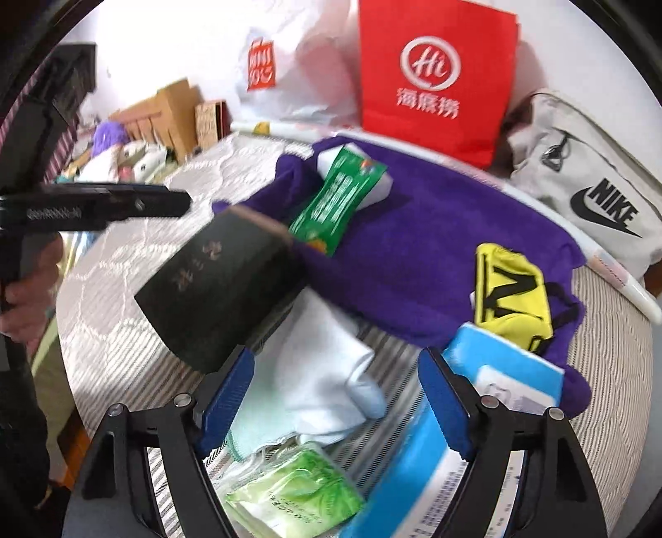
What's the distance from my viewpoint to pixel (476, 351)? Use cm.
Close to 12.6 cm.
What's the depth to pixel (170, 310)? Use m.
0.144 m from the camera.
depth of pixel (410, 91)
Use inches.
About 11.3 in.
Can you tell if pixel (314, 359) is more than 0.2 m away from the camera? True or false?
False
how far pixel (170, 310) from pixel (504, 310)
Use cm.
About 24.8 cm apart.
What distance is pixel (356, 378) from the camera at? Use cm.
It's about 14.6 cm away.
